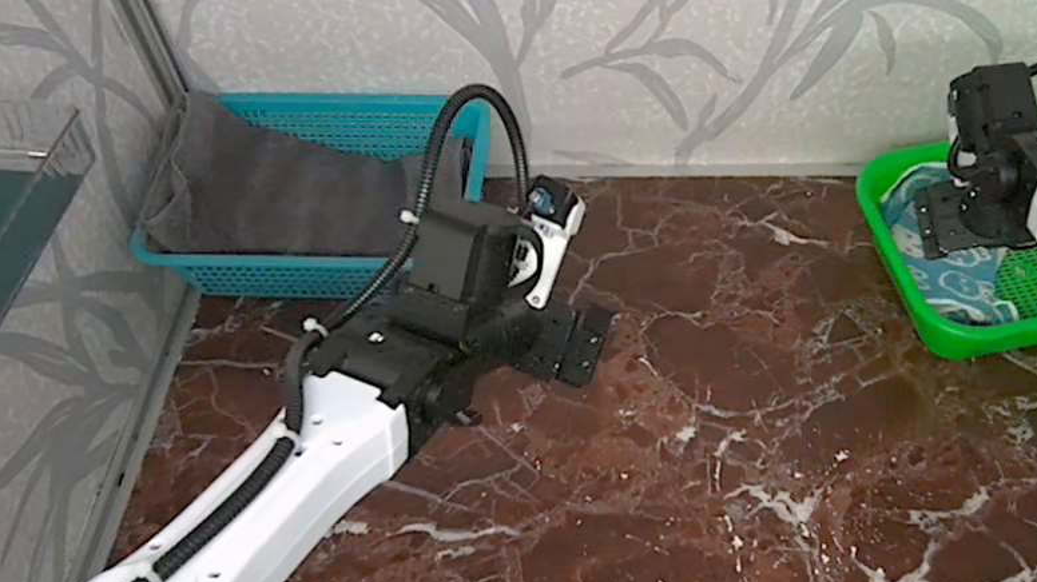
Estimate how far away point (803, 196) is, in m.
1.225
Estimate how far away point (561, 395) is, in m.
1.026
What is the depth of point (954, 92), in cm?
82.2
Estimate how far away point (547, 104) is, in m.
1.203
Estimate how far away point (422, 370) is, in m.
0.578
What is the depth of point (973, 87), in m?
0.801
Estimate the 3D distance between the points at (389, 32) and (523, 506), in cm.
55.3
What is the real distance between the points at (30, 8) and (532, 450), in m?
0.631
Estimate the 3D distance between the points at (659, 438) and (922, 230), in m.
0.334
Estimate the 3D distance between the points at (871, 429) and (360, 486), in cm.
60.3
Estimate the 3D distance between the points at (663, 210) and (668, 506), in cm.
38.9
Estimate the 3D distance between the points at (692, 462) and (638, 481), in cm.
5.9
